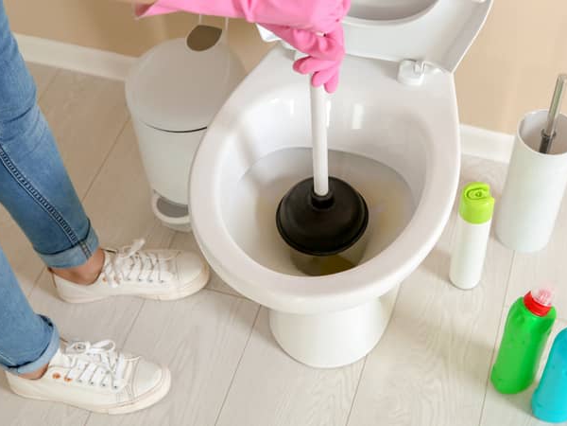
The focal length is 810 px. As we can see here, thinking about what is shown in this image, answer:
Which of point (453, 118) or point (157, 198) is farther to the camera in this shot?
point (157, 198)

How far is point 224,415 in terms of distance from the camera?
1343 millimetres

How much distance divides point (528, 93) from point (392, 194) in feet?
1.25

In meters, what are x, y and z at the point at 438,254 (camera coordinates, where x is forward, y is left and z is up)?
(1.49, -0.29, -0.08)

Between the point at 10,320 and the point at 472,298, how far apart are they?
77cm

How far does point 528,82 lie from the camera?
1.42m

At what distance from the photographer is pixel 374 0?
1.17m

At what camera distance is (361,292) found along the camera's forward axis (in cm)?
100

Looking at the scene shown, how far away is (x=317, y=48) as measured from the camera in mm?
959

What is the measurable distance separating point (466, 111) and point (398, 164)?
36 centimetres

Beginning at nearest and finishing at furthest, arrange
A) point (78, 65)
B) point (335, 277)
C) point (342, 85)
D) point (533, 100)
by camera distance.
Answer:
point (335, 277), point (342, 85), point (533, 100), point (78, 65)

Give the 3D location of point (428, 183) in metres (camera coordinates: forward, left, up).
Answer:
(1.09, -0.20, 0.04)

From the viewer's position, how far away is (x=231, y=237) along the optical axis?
1146 mm

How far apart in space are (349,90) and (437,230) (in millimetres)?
274

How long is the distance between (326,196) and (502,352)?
0.38 m

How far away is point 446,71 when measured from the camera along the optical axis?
1.17 meters

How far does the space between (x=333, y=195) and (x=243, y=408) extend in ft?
1.32

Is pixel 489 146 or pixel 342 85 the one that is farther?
pixel 489 146

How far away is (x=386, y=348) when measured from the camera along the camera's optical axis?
4.55 ft

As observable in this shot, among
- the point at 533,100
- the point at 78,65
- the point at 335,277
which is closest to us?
the point at 335,277

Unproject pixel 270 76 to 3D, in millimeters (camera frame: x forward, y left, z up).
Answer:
(1212, 19, 204)

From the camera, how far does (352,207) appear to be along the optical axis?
47.5 inches

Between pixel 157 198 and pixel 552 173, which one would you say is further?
pixel 157 198
